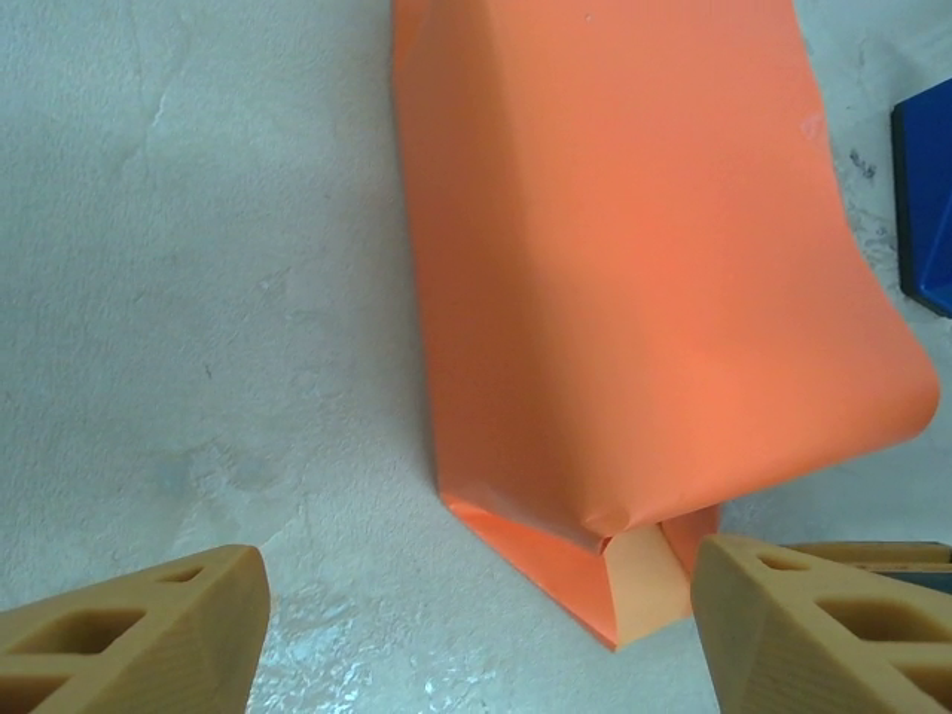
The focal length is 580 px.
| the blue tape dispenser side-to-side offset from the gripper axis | Right 297 millimeters. |
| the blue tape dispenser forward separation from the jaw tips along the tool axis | 313 millimeters. |
